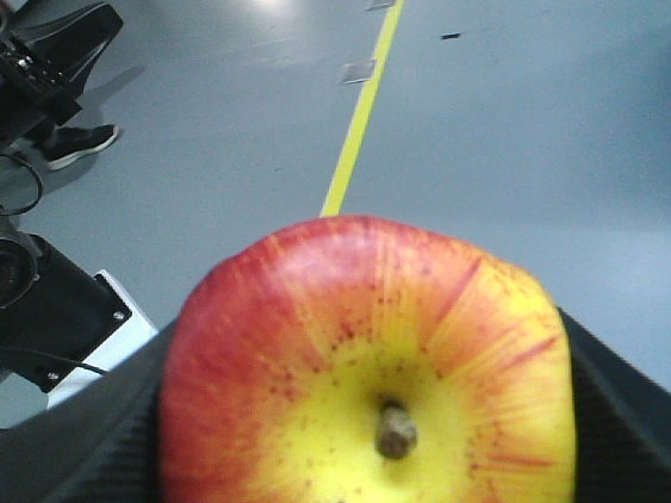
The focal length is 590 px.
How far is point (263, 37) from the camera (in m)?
2.522
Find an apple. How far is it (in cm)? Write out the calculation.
Location: (371, 373)
Endpoints: (167, 359), (569, 359)
Size in pixels = 569 - 167 = 402 px
Physical size ≈ 6.2 cm
Distance = focal length × physical size / size in pixels = 590 × 6.2 / 402 = 9.1 cm
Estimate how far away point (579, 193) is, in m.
1.449
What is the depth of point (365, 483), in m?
0.087
